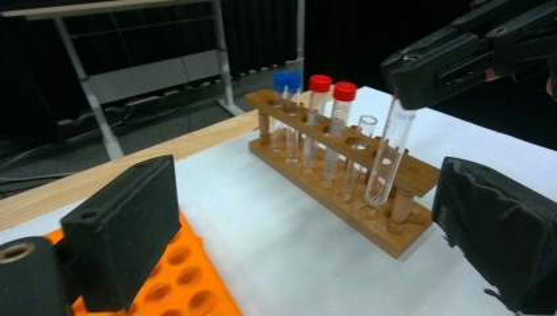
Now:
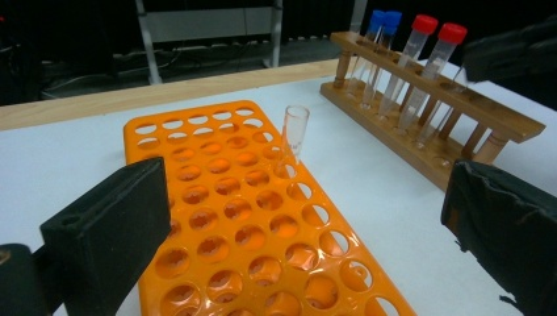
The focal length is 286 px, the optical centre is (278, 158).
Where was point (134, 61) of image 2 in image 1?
[87, 123]
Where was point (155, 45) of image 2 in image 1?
[104, 106]
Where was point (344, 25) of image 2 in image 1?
[291, 54]
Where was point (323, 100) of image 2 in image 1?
[253, 159]
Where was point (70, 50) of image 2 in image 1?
[11, 127]
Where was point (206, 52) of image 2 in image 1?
[160, 101]
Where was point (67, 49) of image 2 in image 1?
[8, 126]
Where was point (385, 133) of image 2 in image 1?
[312, 188]
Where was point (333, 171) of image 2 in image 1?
[261, 245]
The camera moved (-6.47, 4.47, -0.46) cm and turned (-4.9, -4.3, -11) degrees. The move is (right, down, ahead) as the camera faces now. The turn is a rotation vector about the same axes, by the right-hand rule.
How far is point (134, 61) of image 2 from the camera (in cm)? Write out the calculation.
Same point in image 1: (87, 123)
Lens distortion: small
With the camera's turn undone = (87, 123) rotated by (4.9, 4.3, 11) degrees = (125, 67)
Shift in x = 125 - 134 = -9 px, too small to triangulate
Depth ≈ 188.5 cm
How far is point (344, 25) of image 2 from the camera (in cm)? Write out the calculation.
Same point in image 1: (291, 54)
Lens distortion: small
With the camera's turn undone = (291, 54) rotated by (4.9, 4.3, 11) degrees = (336, 31)
Shift in x = 336 - 344 = -8 px, too small to triangulate
Depth ≈ 257.7 cm
